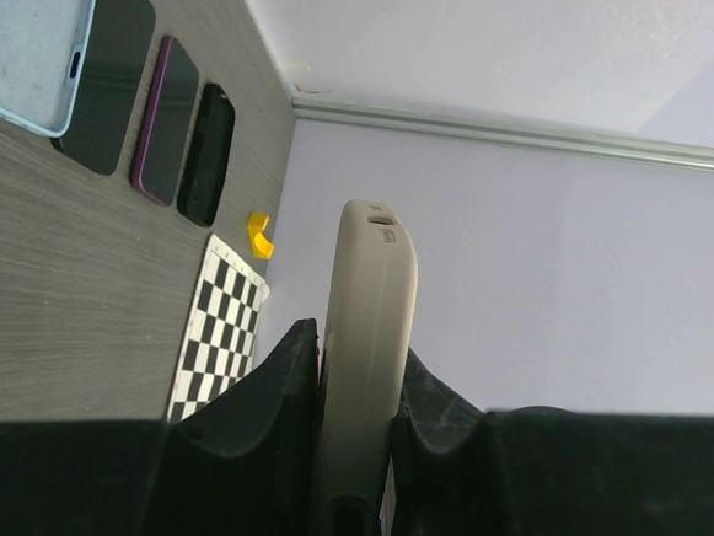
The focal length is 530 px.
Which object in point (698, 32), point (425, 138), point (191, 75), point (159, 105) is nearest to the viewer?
point (159, 105)

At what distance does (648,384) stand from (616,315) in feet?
0.403

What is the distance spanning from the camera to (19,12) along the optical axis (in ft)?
1.008

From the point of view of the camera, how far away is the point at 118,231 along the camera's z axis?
45.2 cm

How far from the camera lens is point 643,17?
0.605 meters

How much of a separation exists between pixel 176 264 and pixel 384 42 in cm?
41.4

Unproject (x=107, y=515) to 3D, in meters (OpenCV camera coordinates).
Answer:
(-0.014, 0.014, 0.030)

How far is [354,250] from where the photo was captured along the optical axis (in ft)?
0.301

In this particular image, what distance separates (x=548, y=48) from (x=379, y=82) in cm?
26.5

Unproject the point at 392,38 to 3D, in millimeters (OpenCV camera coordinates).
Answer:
(48, -310, 715)

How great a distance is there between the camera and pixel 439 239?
0.941 m

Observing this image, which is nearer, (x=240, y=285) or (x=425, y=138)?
(x=240, y=285)

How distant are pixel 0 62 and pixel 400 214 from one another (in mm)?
712

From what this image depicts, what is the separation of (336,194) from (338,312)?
2.925 ft

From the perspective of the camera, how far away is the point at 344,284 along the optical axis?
90 millimetres

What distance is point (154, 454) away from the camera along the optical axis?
0.108ft

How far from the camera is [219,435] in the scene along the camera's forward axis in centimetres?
7.1

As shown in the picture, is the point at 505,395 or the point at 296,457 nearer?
the point at 296,457

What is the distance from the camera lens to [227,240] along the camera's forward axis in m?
0.712

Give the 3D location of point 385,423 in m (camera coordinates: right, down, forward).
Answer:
(0.004, 0.024, 0.083)

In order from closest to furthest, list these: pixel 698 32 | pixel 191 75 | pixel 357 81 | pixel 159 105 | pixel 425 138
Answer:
pixel 159 105 < pixel 191 75 < pixel 698 32 < pixel 357 81 < pixel 425 138

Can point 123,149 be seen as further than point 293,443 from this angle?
Yes

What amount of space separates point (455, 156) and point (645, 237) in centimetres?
35.6
